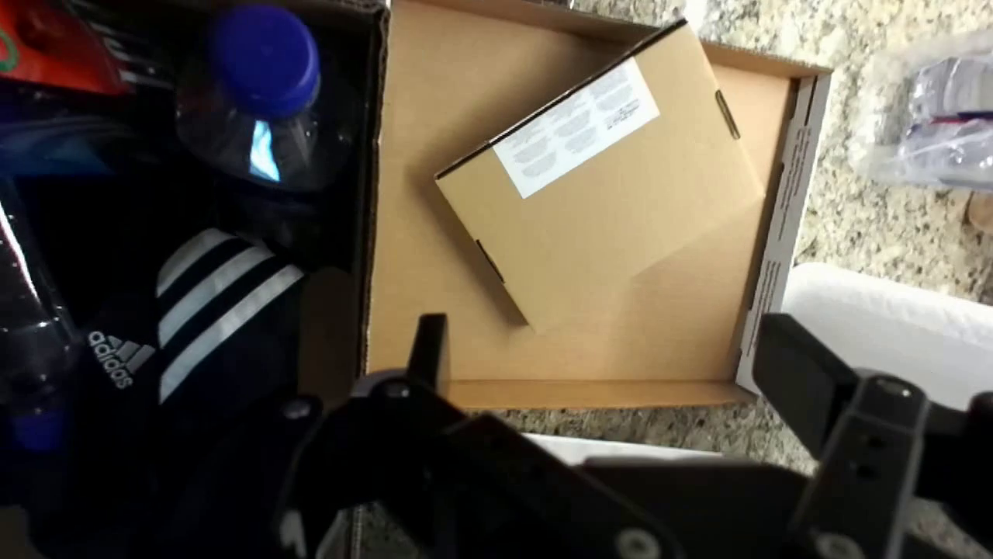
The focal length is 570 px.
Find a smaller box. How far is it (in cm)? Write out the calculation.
Pixel: (621, 195)
Endpoints: (491, 262), (719, 109)
Apparent size = √((719 - 491)² + (262 - 109)²) = 275 px
Actual size ≈ 22.0 cm
Distance = focal length × actual size / apparent size = 570 × 22.0 / 275 = 45.6 cm
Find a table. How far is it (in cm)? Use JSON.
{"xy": [845, 224], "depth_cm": 61.0}
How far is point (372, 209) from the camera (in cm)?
21.0
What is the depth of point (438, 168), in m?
0.468
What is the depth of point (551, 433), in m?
0.562
